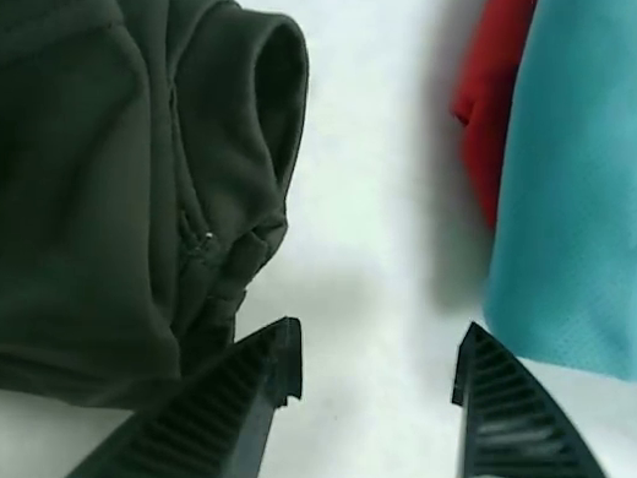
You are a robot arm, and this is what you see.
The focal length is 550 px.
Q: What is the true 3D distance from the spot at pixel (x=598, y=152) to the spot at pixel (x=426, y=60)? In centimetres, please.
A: About 6.1 cm
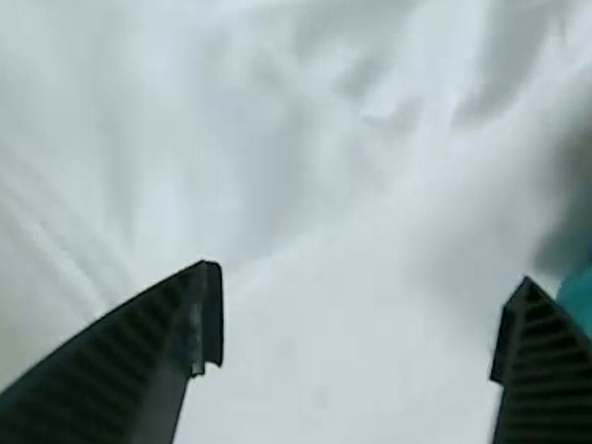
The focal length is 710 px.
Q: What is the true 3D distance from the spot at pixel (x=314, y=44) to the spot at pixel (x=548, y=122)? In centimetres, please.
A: About 7.0 cm
